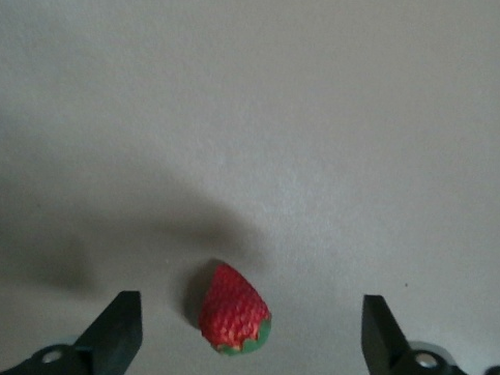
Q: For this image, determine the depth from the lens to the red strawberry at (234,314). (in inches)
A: The red strawberry at (234,314) appears at a camera distance of 6.8 inches.
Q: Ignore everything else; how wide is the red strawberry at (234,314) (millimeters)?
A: A grasp on the red strawberry at (234,314) requires a jaw opening of about 32 millimeters.
